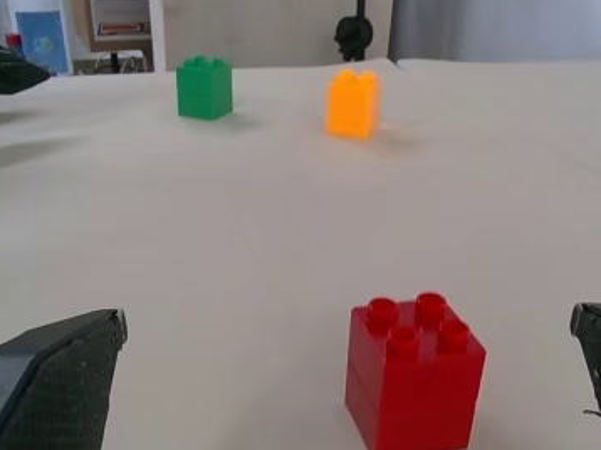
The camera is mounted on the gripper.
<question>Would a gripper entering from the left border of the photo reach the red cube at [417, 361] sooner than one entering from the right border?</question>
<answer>no</answer>
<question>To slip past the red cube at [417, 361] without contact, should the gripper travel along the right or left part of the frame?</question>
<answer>left</answer>
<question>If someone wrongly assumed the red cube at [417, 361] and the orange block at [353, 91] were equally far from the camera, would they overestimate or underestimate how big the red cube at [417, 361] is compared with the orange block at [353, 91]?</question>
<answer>overestimate</answer>
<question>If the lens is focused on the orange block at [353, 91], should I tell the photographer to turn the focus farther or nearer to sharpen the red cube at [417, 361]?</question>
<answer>nearer</answer>
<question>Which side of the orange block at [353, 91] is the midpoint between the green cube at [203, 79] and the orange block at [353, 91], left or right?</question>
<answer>left</answer>
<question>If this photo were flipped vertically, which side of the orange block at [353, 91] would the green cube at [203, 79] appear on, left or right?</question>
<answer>left</answer>
